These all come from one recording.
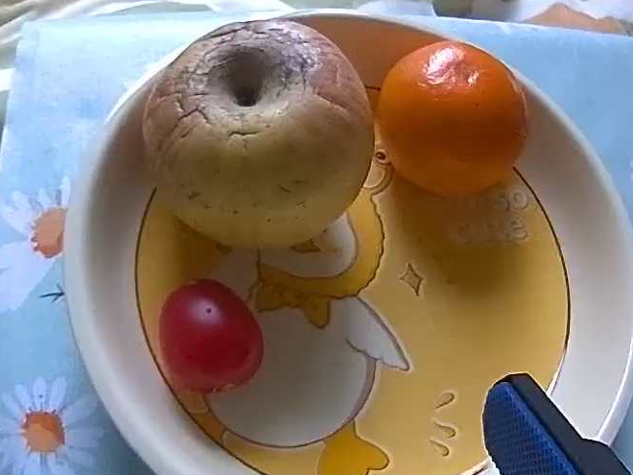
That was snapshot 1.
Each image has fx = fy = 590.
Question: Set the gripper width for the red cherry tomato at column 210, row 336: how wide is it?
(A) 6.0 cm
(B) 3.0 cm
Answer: B

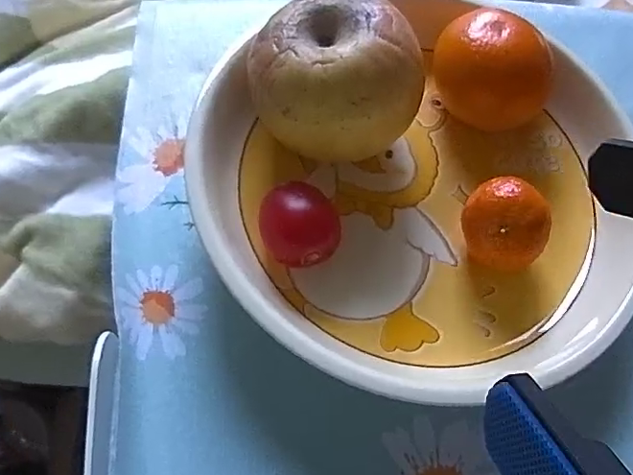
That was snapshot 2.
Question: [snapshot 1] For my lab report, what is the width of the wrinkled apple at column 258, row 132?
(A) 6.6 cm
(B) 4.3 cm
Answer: A

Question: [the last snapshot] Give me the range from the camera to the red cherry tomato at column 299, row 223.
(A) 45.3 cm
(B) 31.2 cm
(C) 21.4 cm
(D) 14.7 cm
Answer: C

